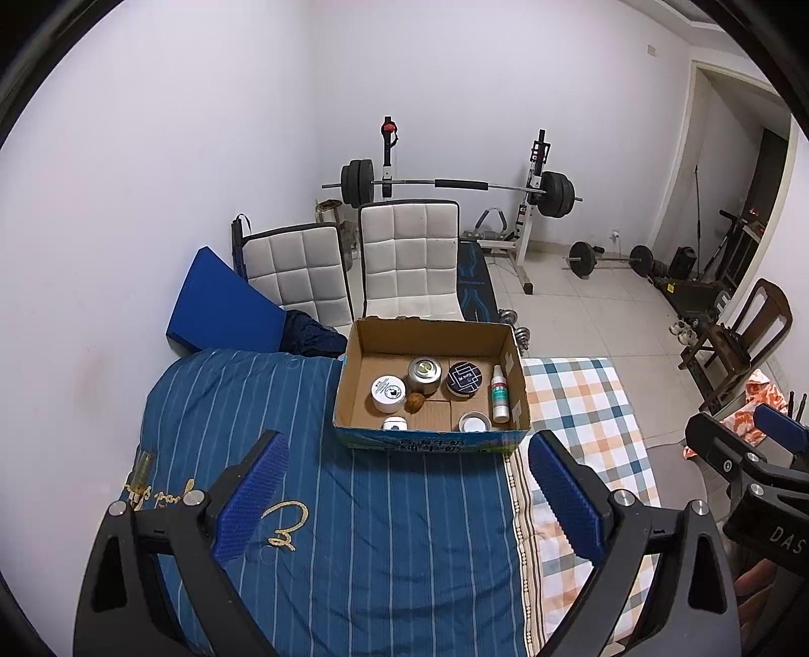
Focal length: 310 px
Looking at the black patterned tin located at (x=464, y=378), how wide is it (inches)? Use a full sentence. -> From the image, the width of the black patterned tin located at (x=464, y=378) is estimated at 2.9 inches.
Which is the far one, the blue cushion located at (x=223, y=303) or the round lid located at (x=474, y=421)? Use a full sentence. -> Seen from the camera, of the blue cushion located at (x=223, y=303) and the round lid located at (x=474, y=421) the further one is the blue cushion.
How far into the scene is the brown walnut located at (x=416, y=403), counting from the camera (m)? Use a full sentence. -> Measured from the camera, the brown walnut located at (x=416, y=403) is 0.593 metres away.
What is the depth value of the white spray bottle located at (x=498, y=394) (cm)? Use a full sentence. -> The camera sees the white spray bottle located at (x=498, y=394) at a depth of 58.2 centimetres.
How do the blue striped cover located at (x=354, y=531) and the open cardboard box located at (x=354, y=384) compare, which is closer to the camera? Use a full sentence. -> The blue striped cover located at (x=354, y=531) and the open cardboard box located at (x=354, y=384) differ in depth, and the closer of them is the blue striped cover.
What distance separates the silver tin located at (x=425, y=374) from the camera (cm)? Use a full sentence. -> The camera sees the silver tin located at (x=425, y=374) at a depth of 59.7 centimetres.
